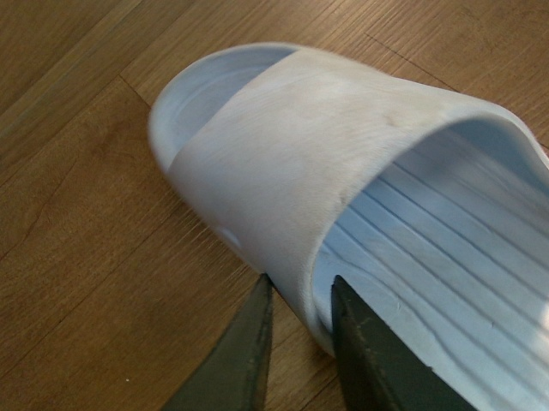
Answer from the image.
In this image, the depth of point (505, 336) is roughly 11.3 cm.
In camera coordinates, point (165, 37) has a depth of 21.4 cm.
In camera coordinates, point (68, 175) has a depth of 20.1 cm.
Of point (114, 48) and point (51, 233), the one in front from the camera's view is point (51, 233).
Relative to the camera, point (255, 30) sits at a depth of 19.6 cm.
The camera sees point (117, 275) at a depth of 17.2 cm.
